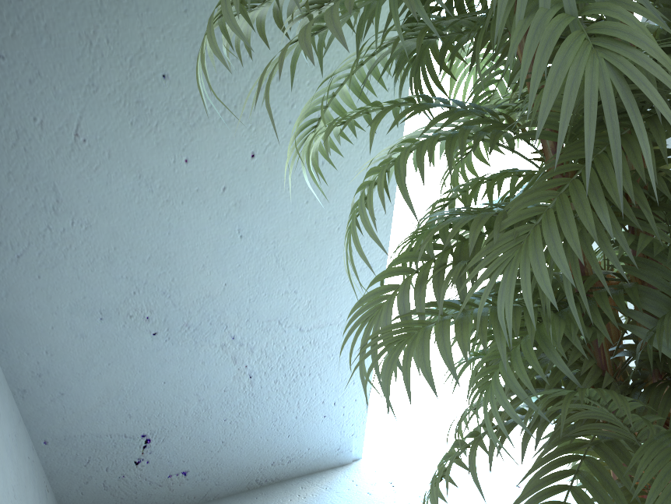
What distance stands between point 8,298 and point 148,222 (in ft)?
1.32

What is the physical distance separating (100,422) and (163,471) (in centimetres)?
38

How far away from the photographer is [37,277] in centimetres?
175

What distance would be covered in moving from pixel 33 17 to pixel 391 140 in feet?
2.90

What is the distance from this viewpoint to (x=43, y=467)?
2.23m

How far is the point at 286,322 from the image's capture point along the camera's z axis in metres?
2.15

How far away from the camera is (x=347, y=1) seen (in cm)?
67

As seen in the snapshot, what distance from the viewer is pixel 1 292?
1.75m

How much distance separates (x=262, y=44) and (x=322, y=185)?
1.43 feet

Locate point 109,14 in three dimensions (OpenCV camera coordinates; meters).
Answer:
(-0.45, -0.48, 1.40)

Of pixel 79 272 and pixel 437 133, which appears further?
pixel 79 272

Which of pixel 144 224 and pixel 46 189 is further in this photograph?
pixel 144 224

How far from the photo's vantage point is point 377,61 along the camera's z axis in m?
0.95

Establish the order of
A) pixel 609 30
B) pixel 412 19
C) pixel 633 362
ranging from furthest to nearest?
pixel 633 362
pixel 412 19
pixel 609 30

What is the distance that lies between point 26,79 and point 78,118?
0.43 feet

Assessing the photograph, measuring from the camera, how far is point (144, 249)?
1803mm

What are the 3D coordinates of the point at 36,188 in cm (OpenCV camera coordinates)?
(-68, -15, 160)

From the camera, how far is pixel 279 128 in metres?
1.69

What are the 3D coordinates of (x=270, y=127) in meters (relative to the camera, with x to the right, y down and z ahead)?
(-0.16, -0.30, 1.68)

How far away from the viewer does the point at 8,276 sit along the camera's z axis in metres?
1.73

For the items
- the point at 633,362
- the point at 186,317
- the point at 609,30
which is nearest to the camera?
the point at 609,30

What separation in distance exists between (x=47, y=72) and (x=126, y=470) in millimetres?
1462

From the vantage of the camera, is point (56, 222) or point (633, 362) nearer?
point (56, 222)
